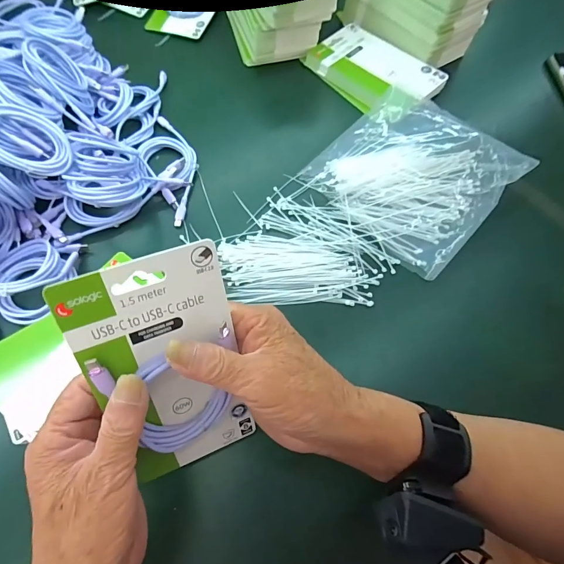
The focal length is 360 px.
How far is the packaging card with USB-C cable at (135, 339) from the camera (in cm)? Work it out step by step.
Edge pixels: (127, 261), (195, 461)
Physical span ≈ 14.4 cm
Span in the image = √((195 − 127)² + (461 − 261)²) = 211 px
Depth = focal length × physical span / span in the image = 360 × 14.4 / 211 = 24.6 cm
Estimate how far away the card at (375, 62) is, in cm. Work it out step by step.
Edge pixels: (321, 41), (430, 99)
Physical span ≈ 17.9 cm
Span in the image = √((430 − 321)² + (99 − 41)²) = 123 px
Depth = focal length × physical span / span in the image = 360 × 17.9 / 123 = 52.4 cm
